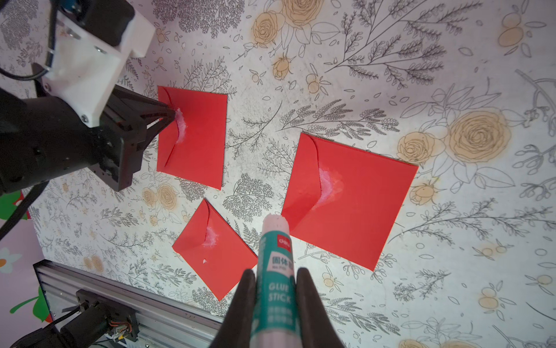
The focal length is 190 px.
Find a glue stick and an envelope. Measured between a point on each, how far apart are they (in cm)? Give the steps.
Glue stick: pixel (275, 328), depth: about 6.1 cm
Envelope: pixel (348, 187), depth: about 19.6 cm
Difference in the image plane: about 8.0 cm
Depth difference = 19.6 - 6.1 = 13.5 cm
Total distance = sqrt(difference in the image plane^2 + depth difference^2) = sqrt(8.0^2 + 13.5^2) = 15.7 cm
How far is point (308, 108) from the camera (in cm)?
19.6
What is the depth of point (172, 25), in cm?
23.1
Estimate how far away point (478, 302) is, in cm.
17.5
